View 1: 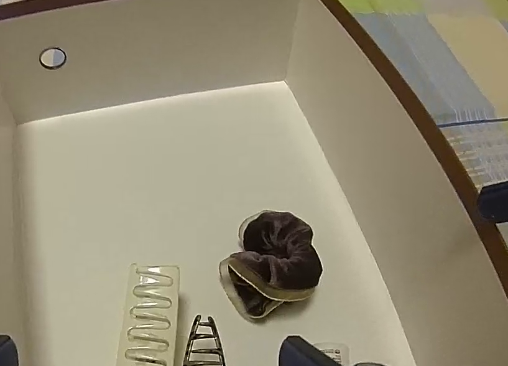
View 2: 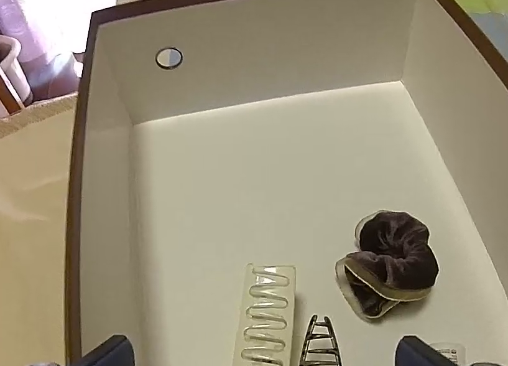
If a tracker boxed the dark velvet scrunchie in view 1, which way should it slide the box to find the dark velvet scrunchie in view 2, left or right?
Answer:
Right.
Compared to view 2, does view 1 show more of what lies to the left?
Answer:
No.
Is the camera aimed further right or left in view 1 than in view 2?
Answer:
Right.
